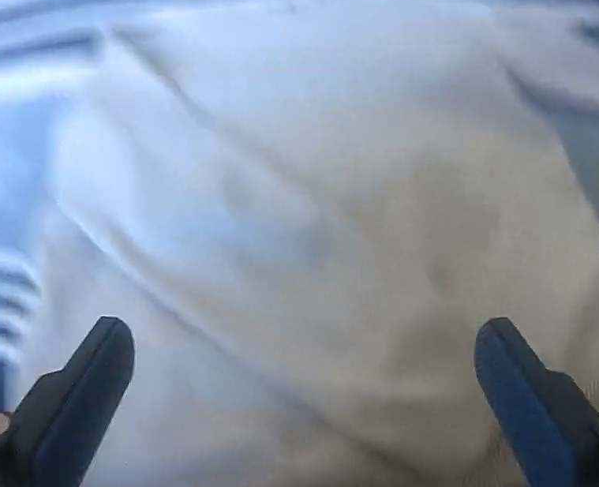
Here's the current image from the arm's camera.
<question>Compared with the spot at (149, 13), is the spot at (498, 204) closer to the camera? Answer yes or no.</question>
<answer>Yes.</answer>
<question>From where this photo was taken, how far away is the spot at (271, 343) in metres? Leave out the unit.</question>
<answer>0.297</answer>
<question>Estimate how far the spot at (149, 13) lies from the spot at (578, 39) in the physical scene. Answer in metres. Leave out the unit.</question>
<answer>0.598</answer>
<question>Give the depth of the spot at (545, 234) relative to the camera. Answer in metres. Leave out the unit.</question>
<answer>0.335</answer>
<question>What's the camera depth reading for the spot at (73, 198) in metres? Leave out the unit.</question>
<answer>0.379</answer>
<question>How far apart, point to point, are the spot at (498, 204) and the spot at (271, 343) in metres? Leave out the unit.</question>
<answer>0.201</answer>
